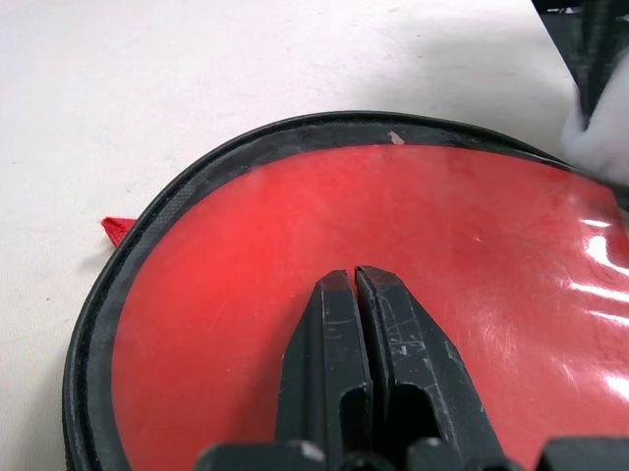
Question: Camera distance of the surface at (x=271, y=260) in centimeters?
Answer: about 11.4 centimeters

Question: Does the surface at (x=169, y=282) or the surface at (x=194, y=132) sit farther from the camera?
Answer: the surface at (x=194, y=132)

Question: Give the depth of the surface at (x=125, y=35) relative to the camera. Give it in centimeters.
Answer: about 29.6 centimeters

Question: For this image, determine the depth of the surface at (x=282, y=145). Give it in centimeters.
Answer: about 14.7 centimeters

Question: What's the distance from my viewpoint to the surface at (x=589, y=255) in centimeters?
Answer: about 11.4 centimeters

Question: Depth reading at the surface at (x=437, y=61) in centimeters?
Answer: about 24.6 centimeters

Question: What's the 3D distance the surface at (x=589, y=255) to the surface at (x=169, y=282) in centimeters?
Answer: about 12.3 centimeters

